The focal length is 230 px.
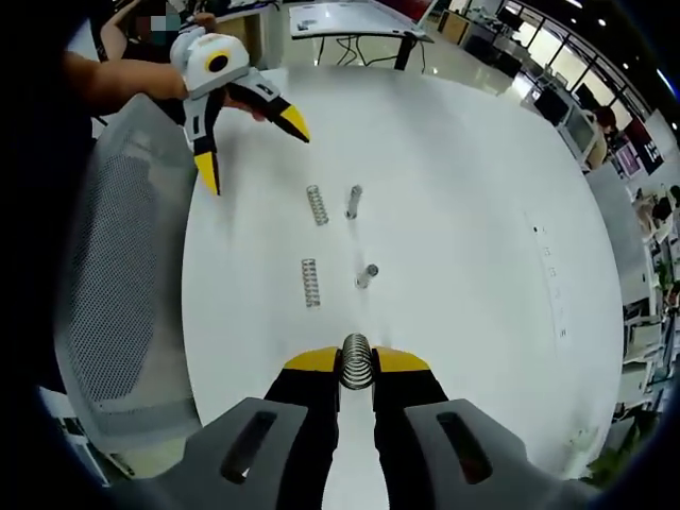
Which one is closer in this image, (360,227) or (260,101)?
(260,101)

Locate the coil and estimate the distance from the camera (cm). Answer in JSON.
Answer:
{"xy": [357, 361], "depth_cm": 10.9}

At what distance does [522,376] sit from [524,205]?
12.36 inches

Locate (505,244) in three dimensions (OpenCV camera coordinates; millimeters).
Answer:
(250, -12, 301)

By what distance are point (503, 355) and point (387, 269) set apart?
21.6 centimetres

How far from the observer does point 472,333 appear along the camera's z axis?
0.249m

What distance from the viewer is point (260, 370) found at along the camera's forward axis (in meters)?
0.210

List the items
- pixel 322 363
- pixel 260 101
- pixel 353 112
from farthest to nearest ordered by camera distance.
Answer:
pixel 353 112 > pixel 260 101 > pixel 322 363

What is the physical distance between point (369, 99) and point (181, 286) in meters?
0.471

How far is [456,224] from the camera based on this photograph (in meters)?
0.299

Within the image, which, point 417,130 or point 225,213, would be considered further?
point 417,130

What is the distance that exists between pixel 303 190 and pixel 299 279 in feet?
0.391

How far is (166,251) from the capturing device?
24.7 cm

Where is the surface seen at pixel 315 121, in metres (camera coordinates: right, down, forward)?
(-0.058, -0.223, 0.337)

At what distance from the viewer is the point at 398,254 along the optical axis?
0.272 m

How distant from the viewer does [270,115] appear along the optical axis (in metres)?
0.209

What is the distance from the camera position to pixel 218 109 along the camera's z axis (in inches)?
7.63

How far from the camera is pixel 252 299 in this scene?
23.5 centimetres
